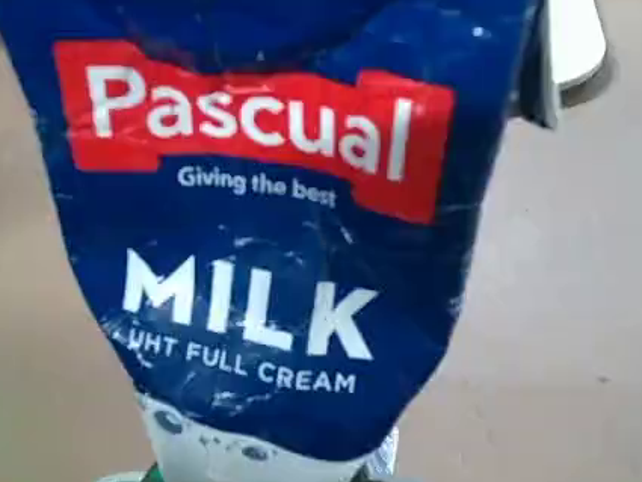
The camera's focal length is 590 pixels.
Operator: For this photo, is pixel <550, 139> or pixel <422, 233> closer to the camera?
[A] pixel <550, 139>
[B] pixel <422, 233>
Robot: [B]
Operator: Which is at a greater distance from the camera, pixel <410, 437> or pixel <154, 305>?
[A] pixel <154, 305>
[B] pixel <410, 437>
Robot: [B]
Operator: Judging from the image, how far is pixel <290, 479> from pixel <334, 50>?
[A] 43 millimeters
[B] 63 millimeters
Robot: [B]
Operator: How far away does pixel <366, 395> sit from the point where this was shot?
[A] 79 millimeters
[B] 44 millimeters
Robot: [A]
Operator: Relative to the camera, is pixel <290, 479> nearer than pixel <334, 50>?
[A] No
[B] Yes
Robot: [A]
